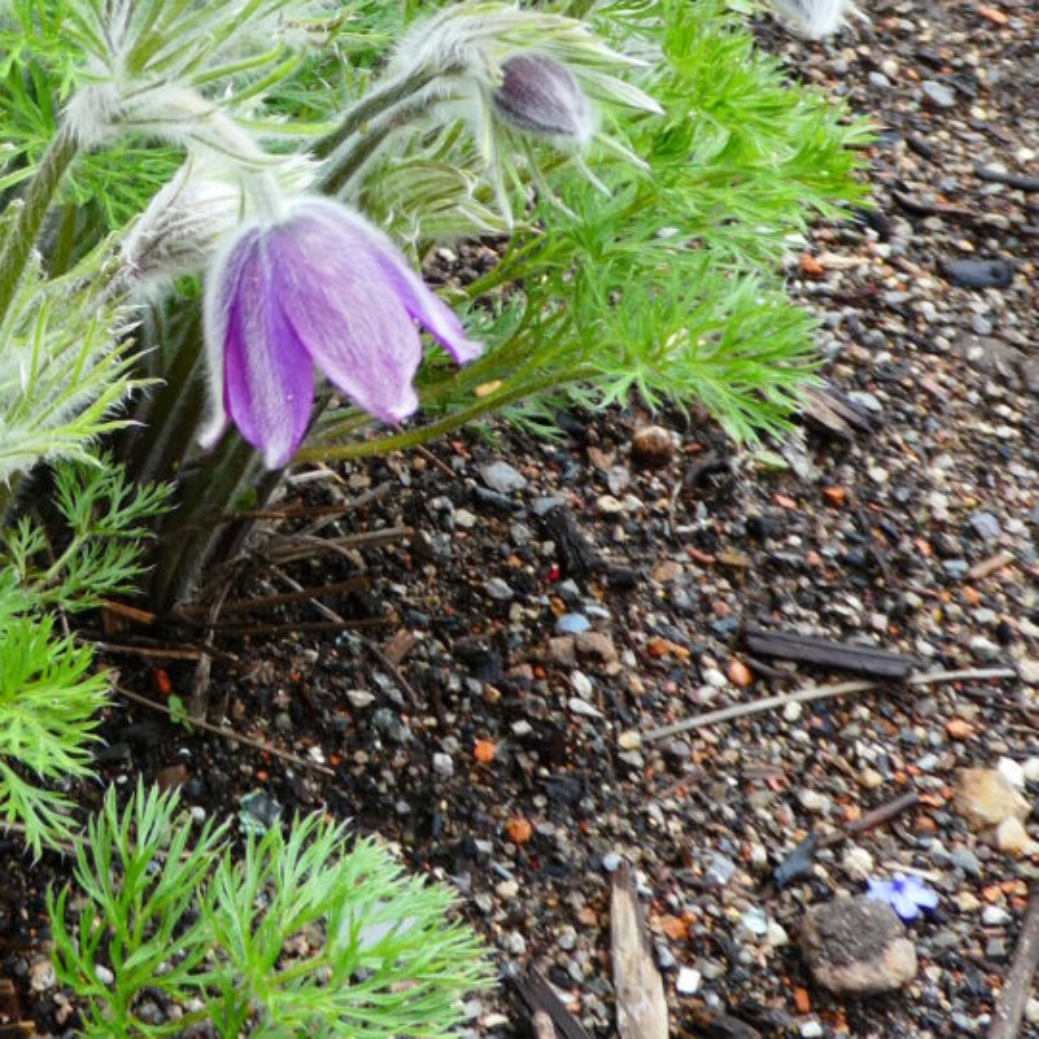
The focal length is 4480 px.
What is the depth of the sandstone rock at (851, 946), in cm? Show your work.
Endpoints: (800, 946), (915, 946)
Actual size: about 2.0 cm
Size in pixels = 915 - 800 = 115 px
Depth = focal length * actual size / size in pixels = 4480 * 2.0 / 115 = 77.9 cm
